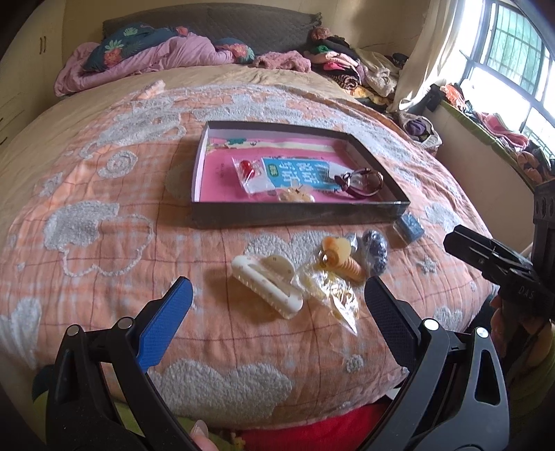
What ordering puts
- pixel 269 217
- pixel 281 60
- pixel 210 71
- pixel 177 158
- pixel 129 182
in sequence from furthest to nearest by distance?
pixel 281 60 > pixel 210 71 > pixel 177 158 > pixel 129 182 > pixel 269 217

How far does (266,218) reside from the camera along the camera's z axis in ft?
0.779

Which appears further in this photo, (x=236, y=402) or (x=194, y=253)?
(x=194, y=253)

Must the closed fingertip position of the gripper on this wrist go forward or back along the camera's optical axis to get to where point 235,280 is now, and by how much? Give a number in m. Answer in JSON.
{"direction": "forward", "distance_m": 0.072}

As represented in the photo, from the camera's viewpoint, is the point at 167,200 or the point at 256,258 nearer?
the point at 256,258

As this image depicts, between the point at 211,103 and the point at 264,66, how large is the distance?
3.167 feet

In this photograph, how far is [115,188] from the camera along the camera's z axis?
251 mm

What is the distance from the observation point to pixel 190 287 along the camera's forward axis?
0.346 feet

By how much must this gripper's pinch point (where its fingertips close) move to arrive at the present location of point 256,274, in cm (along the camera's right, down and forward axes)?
(-1.8, 1.2, 5.5)

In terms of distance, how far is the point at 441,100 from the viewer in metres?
1.259

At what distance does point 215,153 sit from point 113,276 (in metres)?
0.244

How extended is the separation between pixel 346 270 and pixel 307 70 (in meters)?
1.528

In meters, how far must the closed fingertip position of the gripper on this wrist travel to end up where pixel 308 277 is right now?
0.064

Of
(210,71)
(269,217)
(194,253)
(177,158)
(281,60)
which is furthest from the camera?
(281,60)

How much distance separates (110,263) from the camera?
0.178 meters

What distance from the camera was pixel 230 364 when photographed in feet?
0.501

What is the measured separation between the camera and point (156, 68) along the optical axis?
0.961m

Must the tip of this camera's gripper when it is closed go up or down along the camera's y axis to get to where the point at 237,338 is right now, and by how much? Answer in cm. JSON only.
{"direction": "down", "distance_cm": 6.8}

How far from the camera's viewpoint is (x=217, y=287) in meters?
0.195

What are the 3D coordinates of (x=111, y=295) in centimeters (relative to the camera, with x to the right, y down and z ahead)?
(-16.8, 7.4, 16.0)

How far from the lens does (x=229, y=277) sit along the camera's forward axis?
204 mm

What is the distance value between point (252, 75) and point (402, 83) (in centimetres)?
129.2

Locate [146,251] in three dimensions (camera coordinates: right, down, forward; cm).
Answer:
(-13.9, 3.2, 19.7)

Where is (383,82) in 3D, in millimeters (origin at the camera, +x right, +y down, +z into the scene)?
(872, -1141, 1317)

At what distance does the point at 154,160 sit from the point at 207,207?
0.595 ft

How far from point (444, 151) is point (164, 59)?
7.375 ft

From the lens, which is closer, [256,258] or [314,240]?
[256,258]
